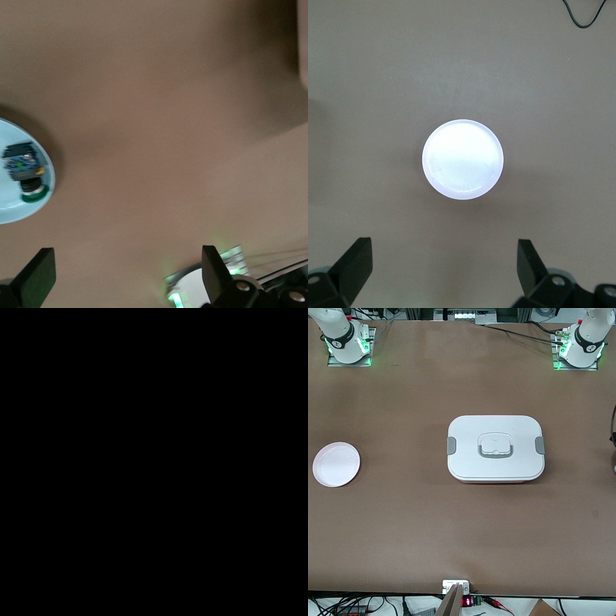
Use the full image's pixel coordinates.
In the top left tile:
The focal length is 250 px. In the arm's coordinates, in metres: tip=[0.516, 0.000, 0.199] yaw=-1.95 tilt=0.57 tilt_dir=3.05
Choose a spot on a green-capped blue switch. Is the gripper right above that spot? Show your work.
Green-capped blue switch: pixel (25, 169)
Spot straight below the gripper: (108, 113)
Error right in the image ≈ -0.114 m
Error up in the image ≈ -0.050 m
Image right, in the arm's axes = (cos(yaw), sin(yaw)) = (cos(-1.95), sin(-1.95)) = (-0.370, -0.929)
Image up, in the arm's axes = (-sin(yaw), cos(yaw)) = (0.929, -0.370)
Move = error right × image right + error up × image up = -0.114 × (-0.370, -0.929) + (-0.050) × (0.929, -0.370) = (-0.004, 0.124) m
Target = tip + move = (0.516, 0.000) + (-0.004, 0.124) = (0.512, 0.124) m
Distance to move = √((-0.004)² + 0.124²) = 0.124 m
Lined up (within 0.02 m)? 0.124 ≥ 0.02, so no
